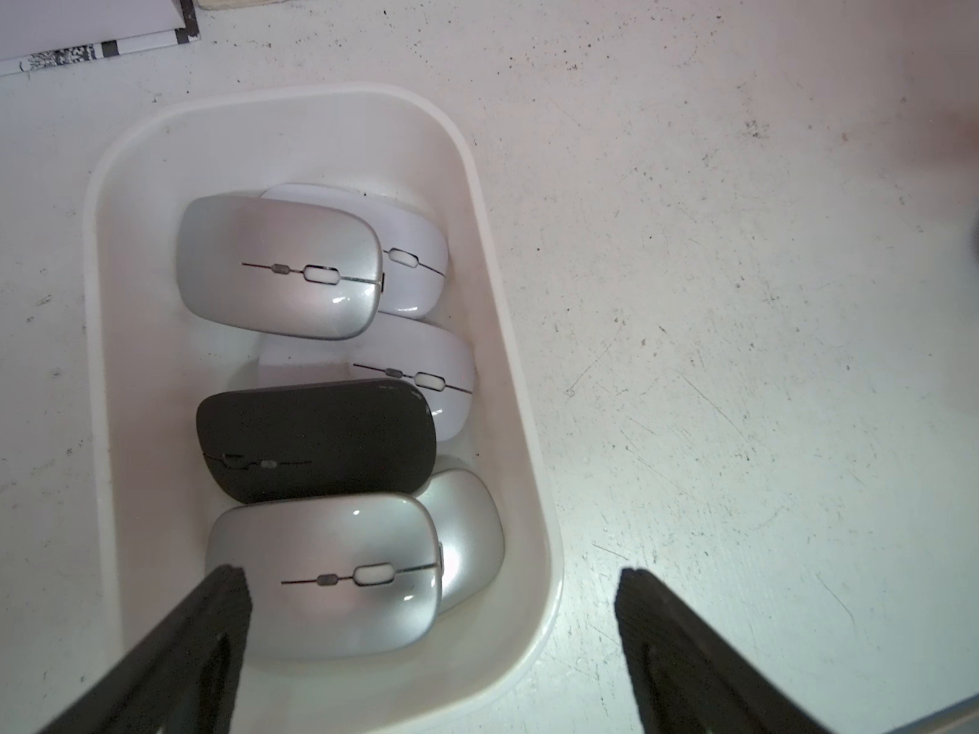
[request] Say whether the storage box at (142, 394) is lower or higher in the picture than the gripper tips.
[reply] higher
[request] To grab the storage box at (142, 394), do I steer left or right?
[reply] left
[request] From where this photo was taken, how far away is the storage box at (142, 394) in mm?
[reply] 172
